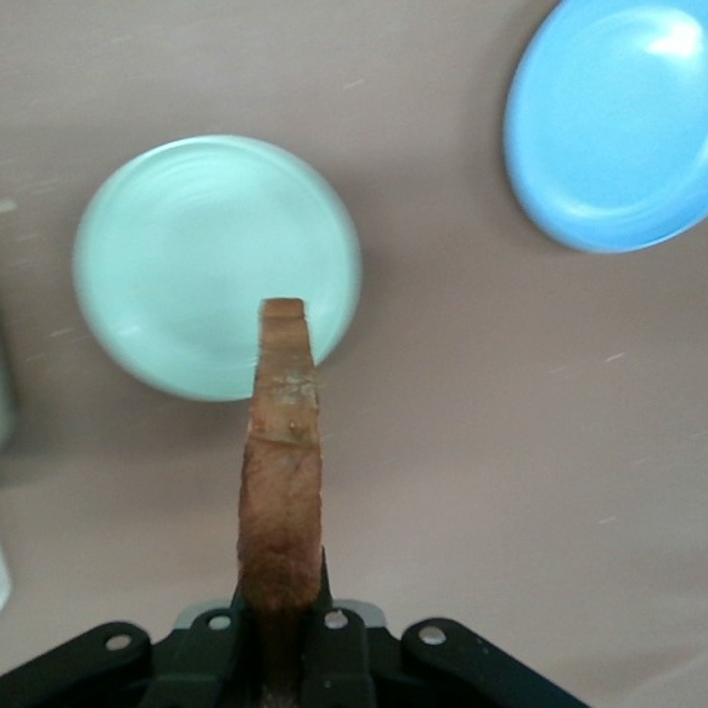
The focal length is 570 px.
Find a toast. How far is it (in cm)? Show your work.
Position in the image: (283, 474)
Opposite edges: (239, 502), (320, 502)
Size in the image = 320 - 239 = 81 px
Real size: about 1.7 cm
Distance from the camera = focal length * real size / size in the image = 570 * 1.7 / 81 = 12.0 cm
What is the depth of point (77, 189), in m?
0.409
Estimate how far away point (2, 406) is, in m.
0.443
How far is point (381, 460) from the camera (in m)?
0.535
